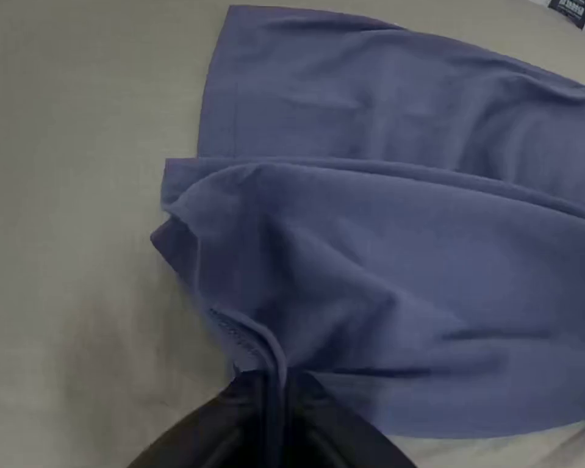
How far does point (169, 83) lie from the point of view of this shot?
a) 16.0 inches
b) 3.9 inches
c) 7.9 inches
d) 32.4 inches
c

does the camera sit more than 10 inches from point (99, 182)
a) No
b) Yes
a

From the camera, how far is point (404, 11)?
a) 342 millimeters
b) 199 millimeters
a

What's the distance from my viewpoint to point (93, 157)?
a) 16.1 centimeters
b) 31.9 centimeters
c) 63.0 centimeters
a

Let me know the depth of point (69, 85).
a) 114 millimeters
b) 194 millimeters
b

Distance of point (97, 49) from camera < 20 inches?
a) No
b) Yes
b

